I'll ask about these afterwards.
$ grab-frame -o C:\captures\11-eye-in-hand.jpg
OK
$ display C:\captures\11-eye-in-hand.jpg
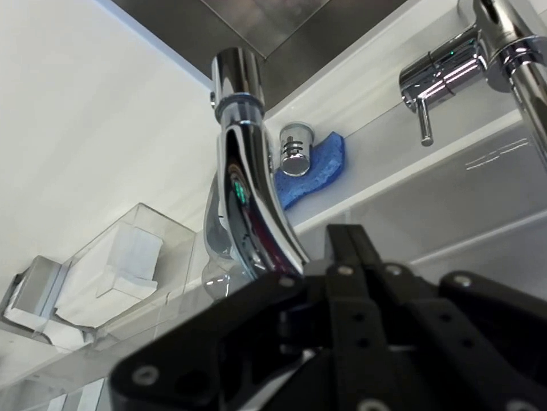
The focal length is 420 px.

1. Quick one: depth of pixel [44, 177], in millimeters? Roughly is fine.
650 millimetres.
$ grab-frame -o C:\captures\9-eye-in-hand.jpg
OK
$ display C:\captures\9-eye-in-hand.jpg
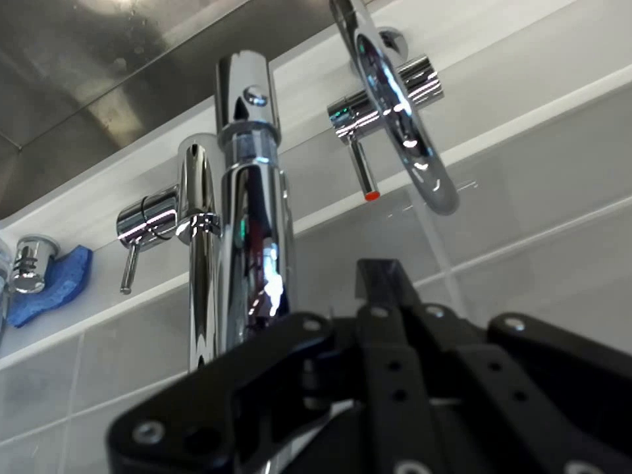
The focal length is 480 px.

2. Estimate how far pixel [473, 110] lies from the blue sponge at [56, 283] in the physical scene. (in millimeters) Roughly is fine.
496 millimetres.
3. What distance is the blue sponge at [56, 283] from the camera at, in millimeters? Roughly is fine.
559 millimetres.
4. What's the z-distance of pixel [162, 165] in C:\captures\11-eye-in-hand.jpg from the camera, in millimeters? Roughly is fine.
618 millimetres.
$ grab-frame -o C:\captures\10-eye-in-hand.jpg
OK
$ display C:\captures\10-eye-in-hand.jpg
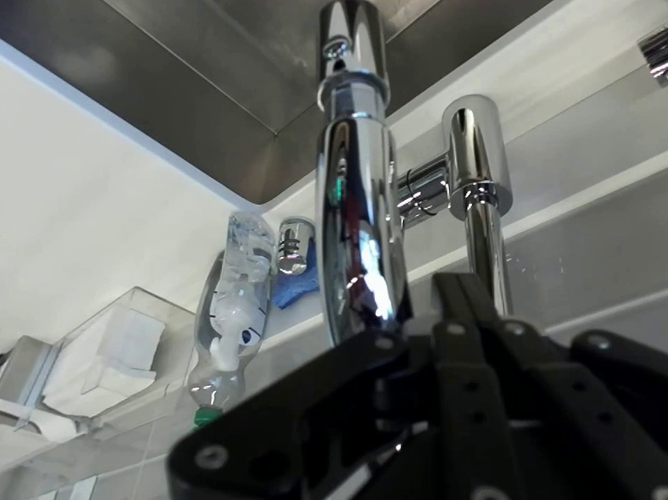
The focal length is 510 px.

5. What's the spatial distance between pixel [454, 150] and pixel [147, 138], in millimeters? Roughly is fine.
331 millimetres.
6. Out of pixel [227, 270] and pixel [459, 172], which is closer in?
Pixel [459, 172].
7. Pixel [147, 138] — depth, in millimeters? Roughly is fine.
567 millimetres.
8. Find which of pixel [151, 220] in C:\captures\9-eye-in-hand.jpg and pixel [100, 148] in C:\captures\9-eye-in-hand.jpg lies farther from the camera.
Pixel [100, 148] in C:\captures\9-eye-in-hand.jpg.
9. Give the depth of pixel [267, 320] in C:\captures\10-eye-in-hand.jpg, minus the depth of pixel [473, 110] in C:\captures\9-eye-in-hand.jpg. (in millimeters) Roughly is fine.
204 millimetres.
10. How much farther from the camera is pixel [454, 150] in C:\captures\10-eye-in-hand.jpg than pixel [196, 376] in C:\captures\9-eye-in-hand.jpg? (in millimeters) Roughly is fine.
356 millimetres.
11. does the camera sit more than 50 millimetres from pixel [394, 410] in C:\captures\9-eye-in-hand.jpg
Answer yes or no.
Yes.
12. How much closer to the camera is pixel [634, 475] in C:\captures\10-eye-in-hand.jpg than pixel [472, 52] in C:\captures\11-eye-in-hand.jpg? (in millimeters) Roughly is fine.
300 millimetres.
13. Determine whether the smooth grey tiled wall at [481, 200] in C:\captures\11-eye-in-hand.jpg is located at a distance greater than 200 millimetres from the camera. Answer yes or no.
Yes.
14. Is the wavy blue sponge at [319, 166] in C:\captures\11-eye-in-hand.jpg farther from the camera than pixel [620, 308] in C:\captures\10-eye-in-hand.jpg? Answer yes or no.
Yes.
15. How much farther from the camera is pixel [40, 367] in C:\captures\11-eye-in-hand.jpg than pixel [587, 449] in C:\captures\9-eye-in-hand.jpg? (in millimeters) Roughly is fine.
1184 millimetres.
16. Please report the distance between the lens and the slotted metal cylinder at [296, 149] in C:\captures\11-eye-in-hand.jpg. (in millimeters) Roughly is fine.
520 millimetres.
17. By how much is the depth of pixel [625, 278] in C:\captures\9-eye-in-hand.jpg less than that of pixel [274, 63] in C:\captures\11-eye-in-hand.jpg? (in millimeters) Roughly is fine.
295 millimetres.
